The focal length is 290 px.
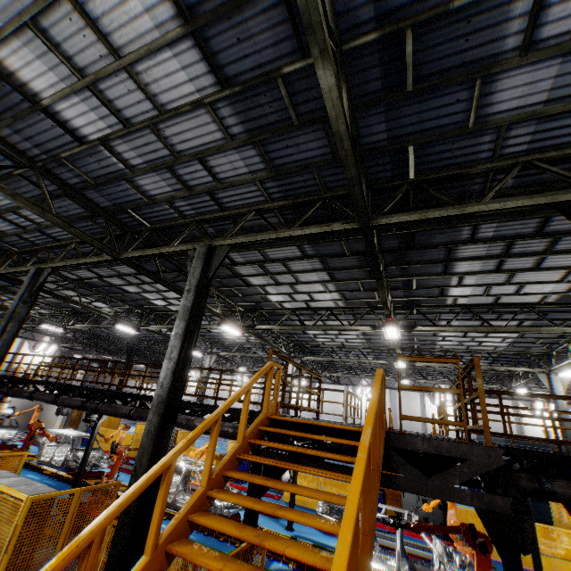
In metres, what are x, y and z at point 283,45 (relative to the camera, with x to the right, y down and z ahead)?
(-0.03, -3.53, 4.19)

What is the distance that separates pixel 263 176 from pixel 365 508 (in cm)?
612

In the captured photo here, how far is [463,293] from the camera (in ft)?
35.4

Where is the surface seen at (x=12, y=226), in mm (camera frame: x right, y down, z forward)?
(-9907, -2150, 10344)

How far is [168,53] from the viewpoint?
4.48 meters

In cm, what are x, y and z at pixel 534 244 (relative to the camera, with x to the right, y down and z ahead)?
(665, -111, 761)

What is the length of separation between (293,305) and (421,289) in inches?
233

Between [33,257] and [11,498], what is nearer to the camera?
[11,498]

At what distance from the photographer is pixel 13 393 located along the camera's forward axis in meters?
14.8

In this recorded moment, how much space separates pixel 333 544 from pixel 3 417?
21.2m

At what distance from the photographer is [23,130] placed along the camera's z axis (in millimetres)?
6262

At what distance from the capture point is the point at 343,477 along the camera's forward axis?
3803mm

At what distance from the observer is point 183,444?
3498mm

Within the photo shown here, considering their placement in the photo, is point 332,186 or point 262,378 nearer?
point 332,186

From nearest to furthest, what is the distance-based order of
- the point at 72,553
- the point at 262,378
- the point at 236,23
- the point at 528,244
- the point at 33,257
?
the point at 72,553, the point at 236,23, the point at 528,244, the point at 33,257, the point at 262,378

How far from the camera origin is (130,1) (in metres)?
3.95

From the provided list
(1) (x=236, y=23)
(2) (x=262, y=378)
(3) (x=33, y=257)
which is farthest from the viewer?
(2) (x=262, y=378)

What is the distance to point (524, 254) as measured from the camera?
318 inches

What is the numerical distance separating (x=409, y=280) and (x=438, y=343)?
353 inches

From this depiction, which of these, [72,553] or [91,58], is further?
[91,58]

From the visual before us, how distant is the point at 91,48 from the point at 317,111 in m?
3.76

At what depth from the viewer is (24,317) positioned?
392 inches

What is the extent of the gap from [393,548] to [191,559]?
447 inches
